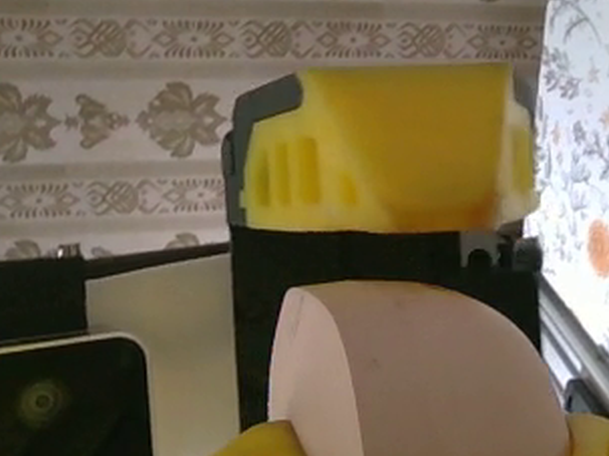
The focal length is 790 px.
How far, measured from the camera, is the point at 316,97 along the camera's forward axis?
11.4cm

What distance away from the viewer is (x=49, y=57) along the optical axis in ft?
2.19

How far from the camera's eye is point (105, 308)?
0.592ft

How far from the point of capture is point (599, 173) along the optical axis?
0.52m

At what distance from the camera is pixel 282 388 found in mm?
105

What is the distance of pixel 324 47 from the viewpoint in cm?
67.8

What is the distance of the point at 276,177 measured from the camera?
0.13m

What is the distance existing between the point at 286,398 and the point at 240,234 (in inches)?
3.43

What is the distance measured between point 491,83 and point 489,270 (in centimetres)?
10.4

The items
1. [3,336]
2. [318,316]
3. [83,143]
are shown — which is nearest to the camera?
[318,316]

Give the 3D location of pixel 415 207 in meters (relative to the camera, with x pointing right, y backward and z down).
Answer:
(0.015, -0.108, -0.003)

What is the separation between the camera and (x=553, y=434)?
83 millimetres

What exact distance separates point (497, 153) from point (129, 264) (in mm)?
103

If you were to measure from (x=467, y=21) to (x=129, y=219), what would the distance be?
0.35m

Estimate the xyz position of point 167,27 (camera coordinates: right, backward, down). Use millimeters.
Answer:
(-112, -662, -167)

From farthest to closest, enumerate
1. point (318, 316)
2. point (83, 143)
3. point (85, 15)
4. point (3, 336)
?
point (83, 143)
point (85, 15)
point (3, 336)
point (318, 316)

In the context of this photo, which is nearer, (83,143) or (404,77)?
(404,77)

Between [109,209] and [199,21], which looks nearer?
[199,21]

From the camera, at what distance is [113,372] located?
16.9 centimetres

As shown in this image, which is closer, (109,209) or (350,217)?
(350,217)

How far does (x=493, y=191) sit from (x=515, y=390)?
0.114 feet

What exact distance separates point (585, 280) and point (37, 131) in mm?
463

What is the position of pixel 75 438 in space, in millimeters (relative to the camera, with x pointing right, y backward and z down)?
(-45, -167, 41)
